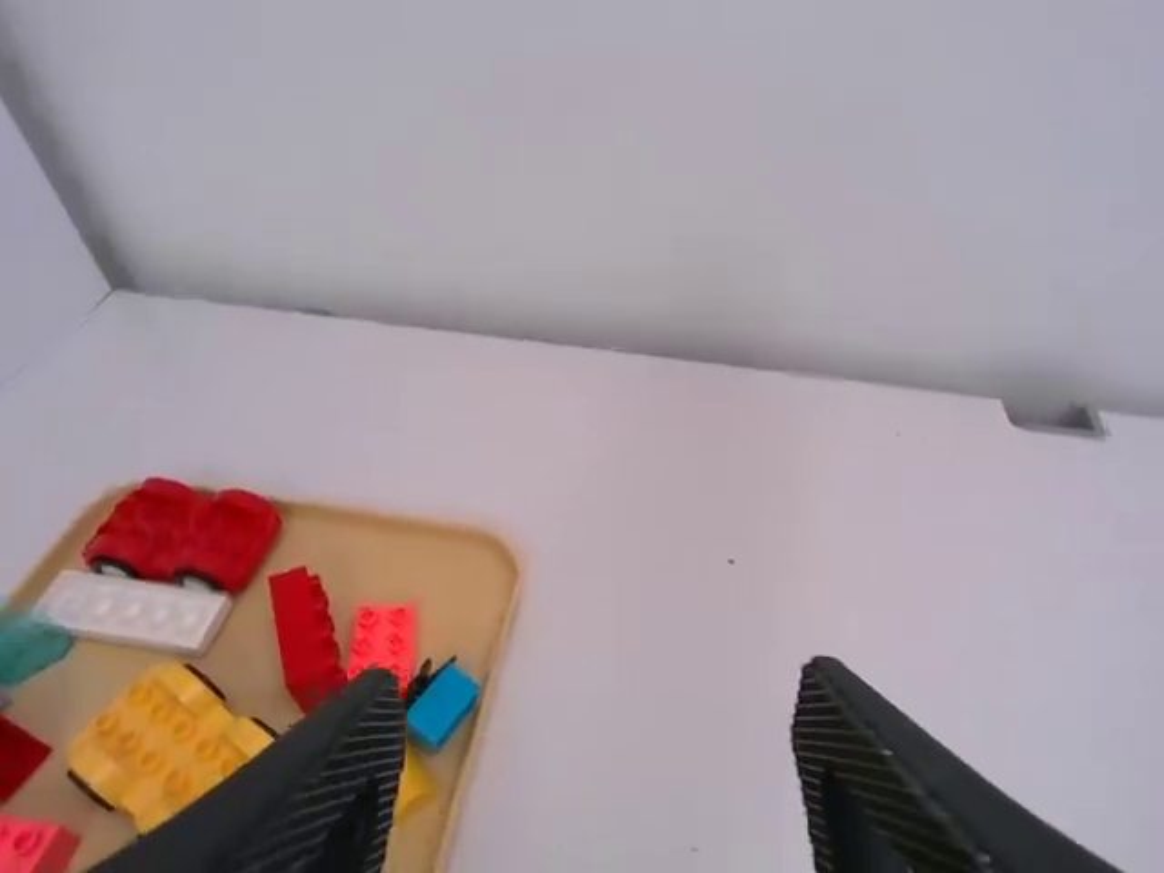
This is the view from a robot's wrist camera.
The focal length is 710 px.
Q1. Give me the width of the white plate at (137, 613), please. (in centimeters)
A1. 3.4 cm

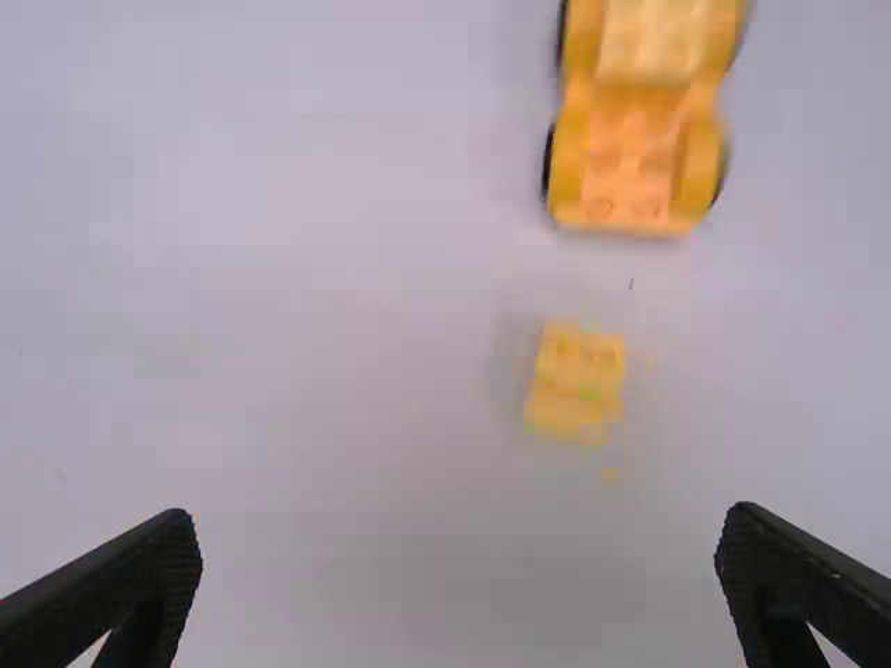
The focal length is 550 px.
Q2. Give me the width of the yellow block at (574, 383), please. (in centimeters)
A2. 3.5 cm

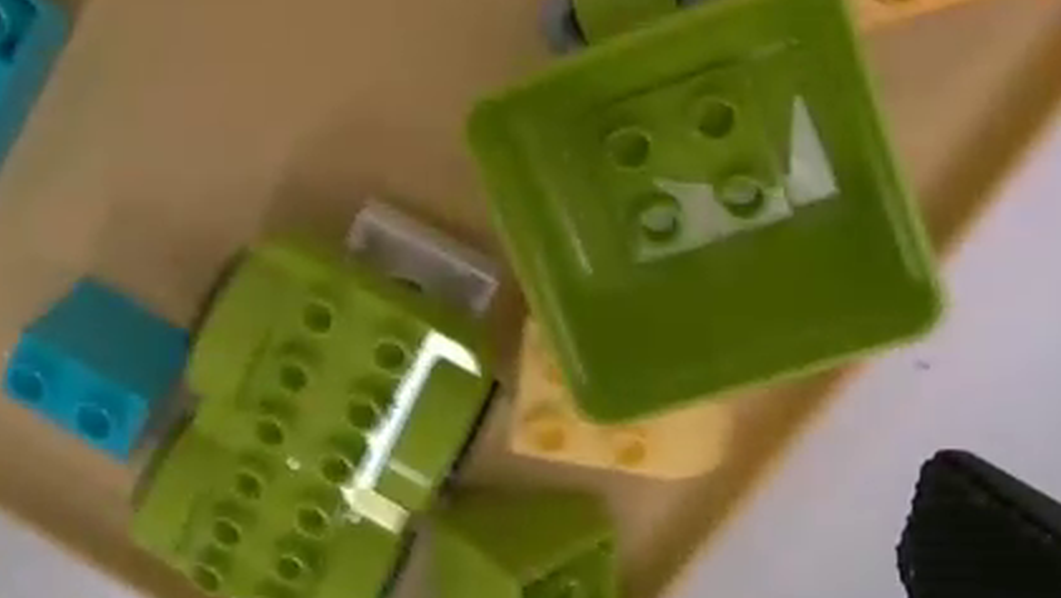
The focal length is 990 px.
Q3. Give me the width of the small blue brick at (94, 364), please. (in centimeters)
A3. 3.5 cm

